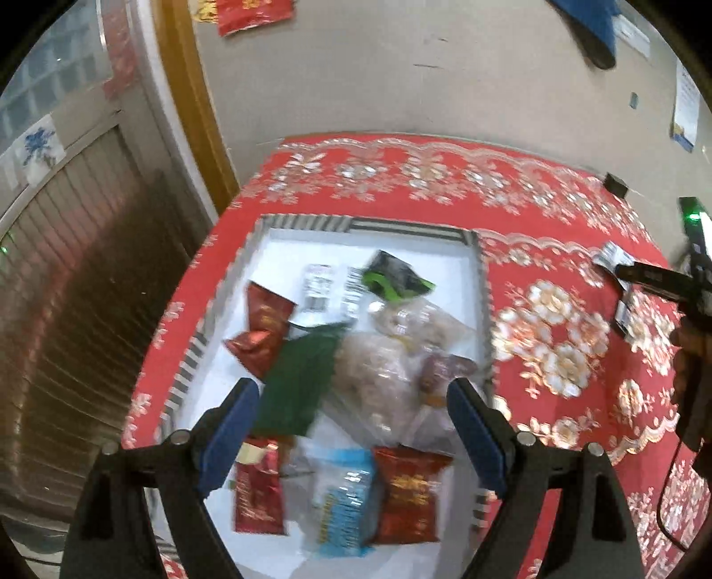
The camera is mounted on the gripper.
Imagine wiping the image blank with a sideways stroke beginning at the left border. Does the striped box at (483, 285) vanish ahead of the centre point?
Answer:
no
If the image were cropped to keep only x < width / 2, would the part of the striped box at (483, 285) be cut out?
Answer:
yes
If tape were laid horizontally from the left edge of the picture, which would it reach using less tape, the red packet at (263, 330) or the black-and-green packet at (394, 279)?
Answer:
the red packet
